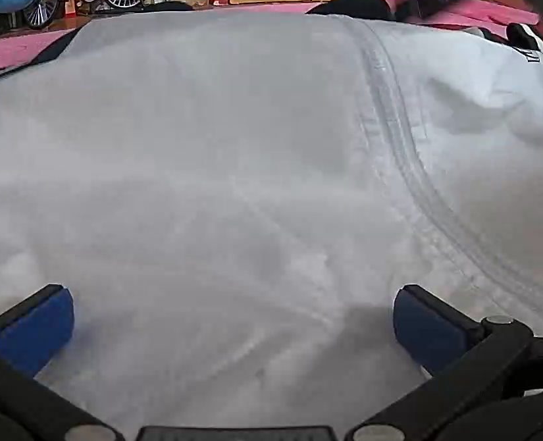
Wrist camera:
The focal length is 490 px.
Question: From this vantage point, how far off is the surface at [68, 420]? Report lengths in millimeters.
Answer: 64

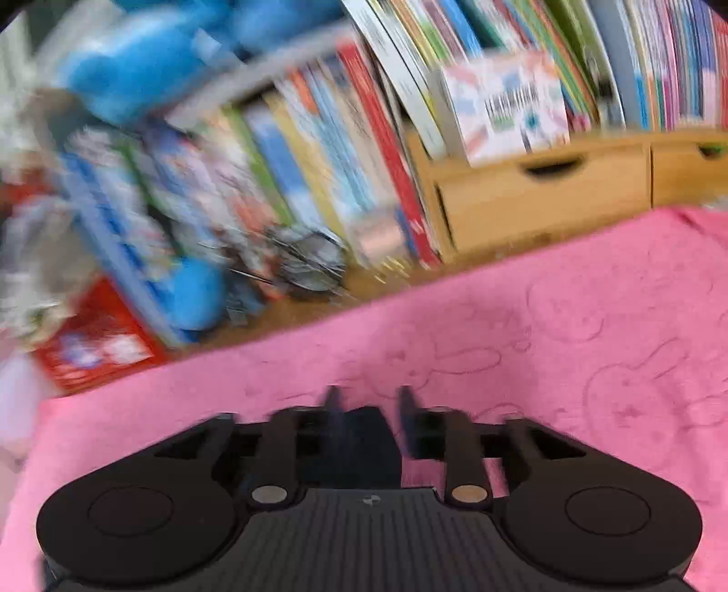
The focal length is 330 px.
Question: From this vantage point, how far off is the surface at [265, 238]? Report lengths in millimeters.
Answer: 341

